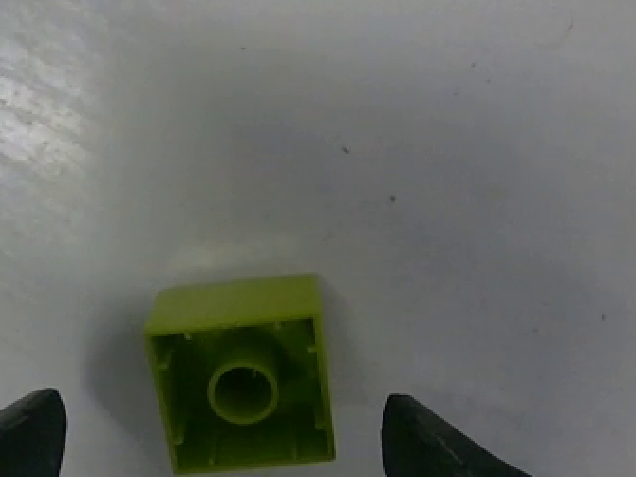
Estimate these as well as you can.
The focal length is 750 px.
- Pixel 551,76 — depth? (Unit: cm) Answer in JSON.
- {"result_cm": 14.1}
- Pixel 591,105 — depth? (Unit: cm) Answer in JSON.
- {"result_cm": 14.3}
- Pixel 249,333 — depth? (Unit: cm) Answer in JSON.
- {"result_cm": 14.3}
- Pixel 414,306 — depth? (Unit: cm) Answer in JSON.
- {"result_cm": 15.4}
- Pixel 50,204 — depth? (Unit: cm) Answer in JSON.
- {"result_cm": 14.3}
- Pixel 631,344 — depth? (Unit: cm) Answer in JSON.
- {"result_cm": 15.9}
